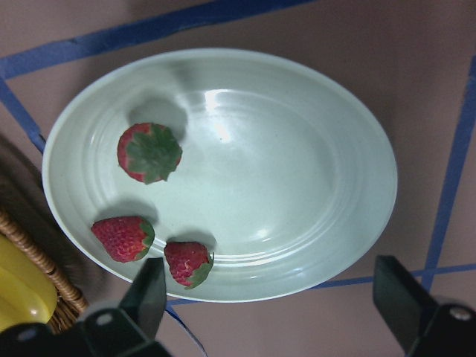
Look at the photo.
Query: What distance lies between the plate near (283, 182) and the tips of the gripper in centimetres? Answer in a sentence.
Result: The plate near (283, 182) is located 6.5 centimeters from the end effector's fingertips.
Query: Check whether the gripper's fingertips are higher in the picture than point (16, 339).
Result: Yes.
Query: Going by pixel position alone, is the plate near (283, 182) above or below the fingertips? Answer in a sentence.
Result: The plate near (283, 182) appears above the fingertips in the picture.
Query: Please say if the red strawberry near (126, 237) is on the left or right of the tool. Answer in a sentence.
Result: Relative to the end effector, the red strawberry near (126, 237) falls on the left.
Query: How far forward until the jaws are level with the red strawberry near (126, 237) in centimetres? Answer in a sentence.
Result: For the fingertips to be even with the red strawberry near (126, 237), the arm must advance 5.5 centimeters.
